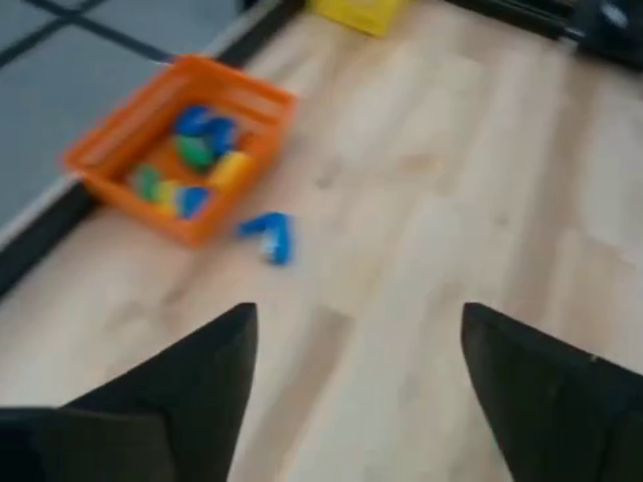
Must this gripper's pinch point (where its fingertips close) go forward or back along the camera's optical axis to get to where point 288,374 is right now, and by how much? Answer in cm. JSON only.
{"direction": "forward", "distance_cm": 18.5}

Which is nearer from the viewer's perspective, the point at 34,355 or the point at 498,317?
the point at 498,317

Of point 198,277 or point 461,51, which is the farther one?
point 461,51

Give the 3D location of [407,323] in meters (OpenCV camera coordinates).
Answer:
(0.064, 0.061, 0.322)

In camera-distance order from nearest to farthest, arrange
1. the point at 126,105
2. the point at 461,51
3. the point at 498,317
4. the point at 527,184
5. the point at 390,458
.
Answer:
1. the point at 498,317
2. the point at 390,458
3. the point at 126,105
4. the point at 527,184
5. the point at 461,51

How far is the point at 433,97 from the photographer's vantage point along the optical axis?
0.466 metres

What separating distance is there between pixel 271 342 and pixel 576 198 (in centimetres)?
31.5

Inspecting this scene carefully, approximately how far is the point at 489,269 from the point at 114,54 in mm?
1849

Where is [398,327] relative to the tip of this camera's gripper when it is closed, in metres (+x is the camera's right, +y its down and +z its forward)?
(0.047, 0.044, 0.211)

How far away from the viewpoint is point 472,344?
0.100 meters

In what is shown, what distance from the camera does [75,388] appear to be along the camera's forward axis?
0.275 metres

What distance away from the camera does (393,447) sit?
27.5 cm

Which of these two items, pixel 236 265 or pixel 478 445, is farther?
pixel 236 265

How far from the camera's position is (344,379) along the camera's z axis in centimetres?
29.6

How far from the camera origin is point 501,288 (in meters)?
0.347

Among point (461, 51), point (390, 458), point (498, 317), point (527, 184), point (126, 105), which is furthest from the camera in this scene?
point (461, 51)

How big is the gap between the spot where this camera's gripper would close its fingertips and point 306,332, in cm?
20.8

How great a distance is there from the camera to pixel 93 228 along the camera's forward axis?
0.338 m

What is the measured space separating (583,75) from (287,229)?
1.399 ft

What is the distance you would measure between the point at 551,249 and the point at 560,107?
0.198m

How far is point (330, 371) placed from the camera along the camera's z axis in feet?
0.976

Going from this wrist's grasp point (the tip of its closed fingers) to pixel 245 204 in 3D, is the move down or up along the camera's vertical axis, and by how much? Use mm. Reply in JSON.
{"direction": "up", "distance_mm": 51}

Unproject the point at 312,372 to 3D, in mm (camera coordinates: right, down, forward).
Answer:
(-6, 90, 296)

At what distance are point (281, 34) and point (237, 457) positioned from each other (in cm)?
43.9

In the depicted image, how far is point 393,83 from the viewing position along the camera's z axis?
18.57 inches

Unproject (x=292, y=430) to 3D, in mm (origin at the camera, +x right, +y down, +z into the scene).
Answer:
(-18, 121, 275)

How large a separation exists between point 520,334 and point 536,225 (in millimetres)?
338
